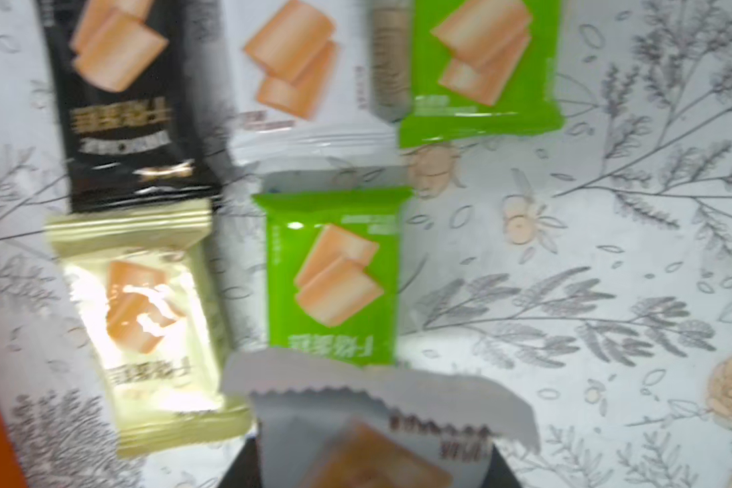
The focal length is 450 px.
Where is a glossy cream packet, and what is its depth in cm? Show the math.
Location: (134, 263)
Endpoints: (126, 209), (172, 446)
Apparent size = √((172 - 126)² + (446 - 209)²) = 241 px
True size ≈ 8.1 cm
Distance from the camera = focal length · true size / apparent size = 450 · 8.1 / 241 = 15.1 cm
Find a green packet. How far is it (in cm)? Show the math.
Location: (330, 232)
Endpoints: (266, 281), (398, 275)
Apparent size = √((398 - 266)² + (281 - 275)²) = 132 px
True size ≈ 4.4 cm
Distance from the camera = focal length · true size / apparent size = 450 · 4.4 / 132 = 15.0 cm
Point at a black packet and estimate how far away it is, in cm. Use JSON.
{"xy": [134, 151], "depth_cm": 14.2}
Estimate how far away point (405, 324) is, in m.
0.165
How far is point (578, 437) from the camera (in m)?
0.172
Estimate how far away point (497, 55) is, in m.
0.137
